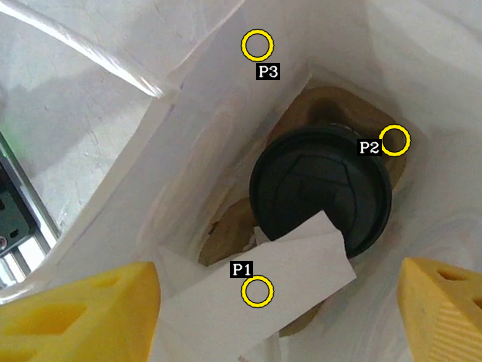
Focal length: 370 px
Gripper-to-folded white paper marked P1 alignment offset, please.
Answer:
left 9mm / down 80mm
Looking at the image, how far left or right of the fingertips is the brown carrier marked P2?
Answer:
right 102mm
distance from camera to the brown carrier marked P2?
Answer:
316mm
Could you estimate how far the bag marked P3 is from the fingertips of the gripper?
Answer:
89mm
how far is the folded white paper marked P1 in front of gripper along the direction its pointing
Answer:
68mm
